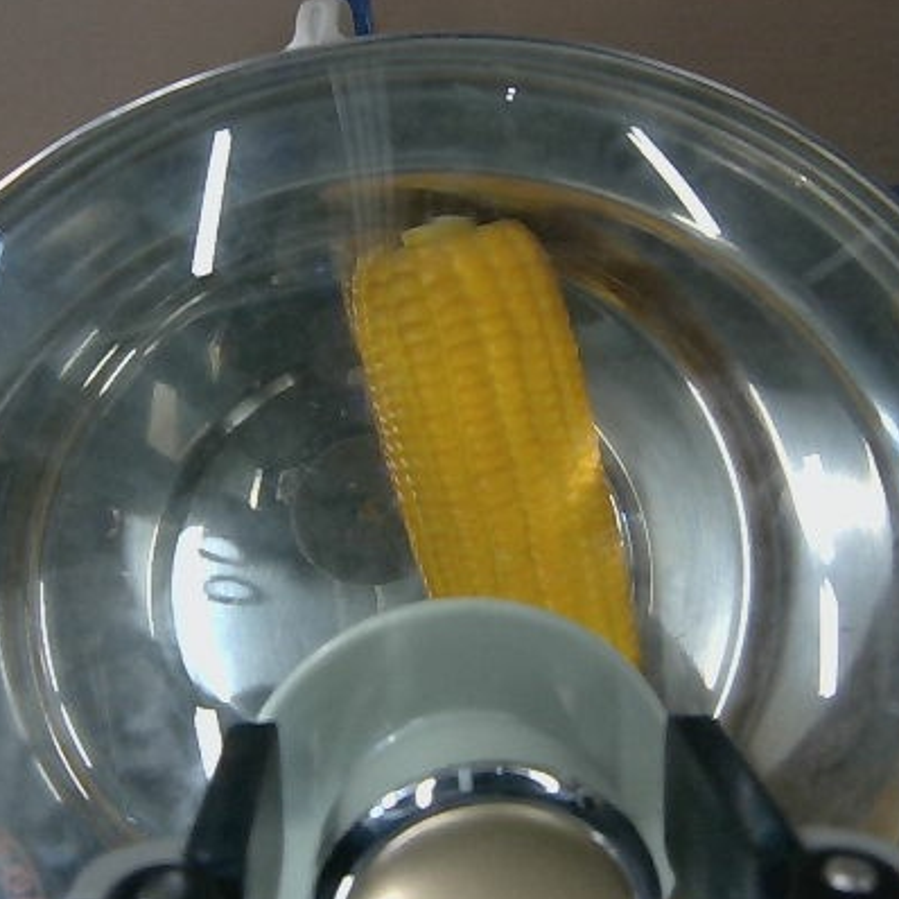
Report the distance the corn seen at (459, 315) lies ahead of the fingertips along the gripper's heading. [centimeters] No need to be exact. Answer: I'd say 7 cm.
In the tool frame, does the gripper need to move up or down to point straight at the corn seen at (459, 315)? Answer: It's up.
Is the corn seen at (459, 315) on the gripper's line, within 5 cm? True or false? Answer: False.
